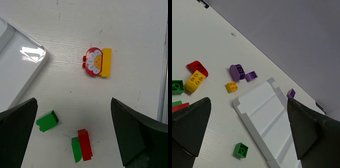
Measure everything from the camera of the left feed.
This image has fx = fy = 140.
1. What distance is the yellow bar at pixel <106, 62> from the camera at?
(A) 17.6 inches
(B) 5.9 inches
(C) 8.5 inches
(D) 12.2 inches
(D) 12.2 inches
2. Depth of the red flower-printed brick at pixel <93, 62> from the viewer?
(A) 17.4 inches
(B) 12.1 inches
(B) 12.1 inches
3. How far away from the viewer does pixel <149, 159> sit?
(A) 1.3 inches
(B) 2.8 inches
(C) 0.6 inches
(D) 6.0 inches
(B) 2.8 inches
4. Distance of pixel <142, 6> from the lens?
(A) 13.6 inches
(B) 29.5 inches
(A) 13.6 inches
5. Distance from camera to pixel <95, 61>: does it exceed 30 inches?
(A) No
(B) Yes
(A) No
